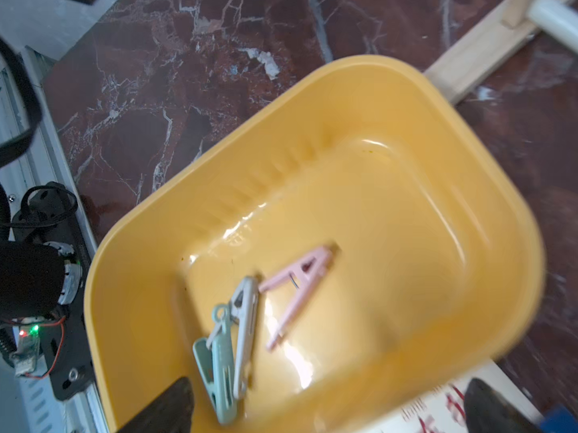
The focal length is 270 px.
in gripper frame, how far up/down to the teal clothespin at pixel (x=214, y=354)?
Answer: down 7.2cm
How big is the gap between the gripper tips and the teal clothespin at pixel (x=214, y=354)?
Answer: 13.4cm
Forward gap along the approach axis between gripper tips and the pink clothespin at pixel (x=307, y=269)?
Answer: 10.8cm
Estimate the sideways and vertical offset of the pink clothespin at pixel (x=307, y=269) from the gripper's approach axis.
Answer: left 1.6cm, then down 2.4cm
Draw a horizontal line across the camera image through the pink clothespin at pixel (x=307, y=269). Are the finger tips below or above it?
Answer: below
